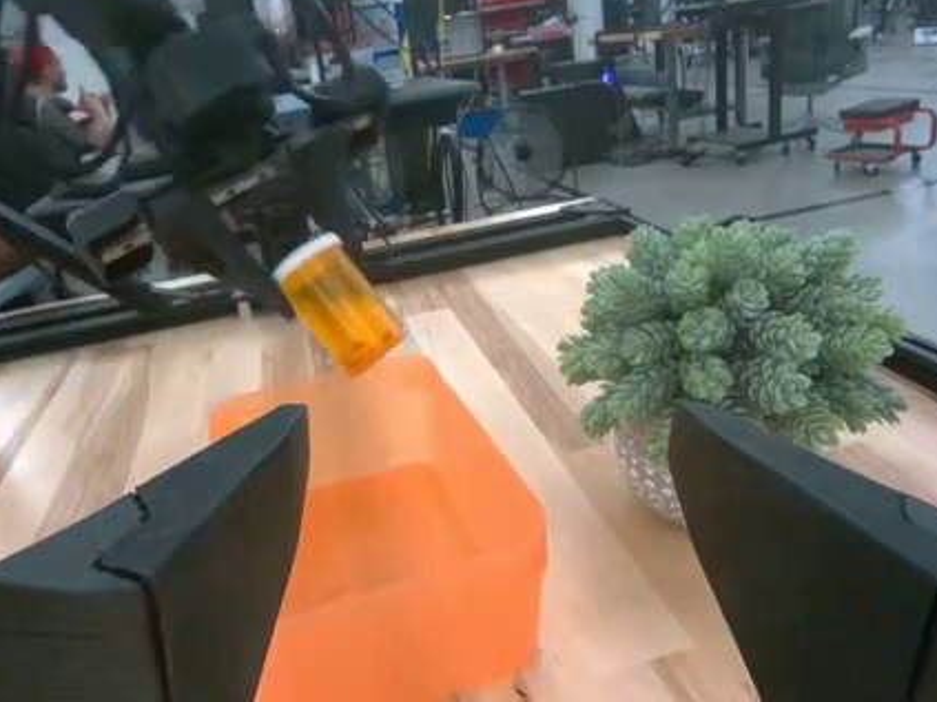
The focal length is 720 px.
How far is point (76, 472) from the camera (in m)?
0.487
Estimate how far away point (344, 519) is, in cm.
39.7
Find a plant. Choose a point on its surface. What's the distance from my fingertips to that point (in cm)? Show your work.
Where the fingertips would meet: at (492, 430), depth ≈ 10.9 cm
Plant: at (738, 322), depth ≈ 30.4 cm
Forward = object depth - fingertip depth = 30.4 - 10.9 = 19.5 cm
Right of the fingertips ≈ 12.4 cm
Down from the fingertips ≈ -1.3 cm
Straight-line distance = √(forward² + right² + down²) = √(19.5² + 12.4² + (-1.3)²) = 23.1 cm
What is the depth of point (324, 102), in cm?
38.4
